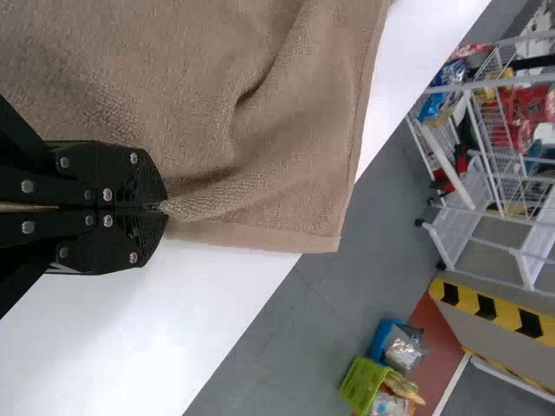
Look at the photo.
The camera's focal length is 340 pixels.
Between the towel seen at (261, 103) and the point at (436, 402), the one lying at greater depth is the point at (436, 402).
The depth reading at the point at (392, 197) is 162.4 cm.
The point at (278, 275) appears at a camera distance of 26.6 cm.
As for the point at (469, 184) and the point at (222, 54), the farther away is the point at (469, 184).
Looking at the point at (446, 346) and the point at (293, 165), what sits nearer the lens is the point at (293, 165).
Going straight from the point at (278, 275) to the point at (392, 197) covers 146.0 cm.
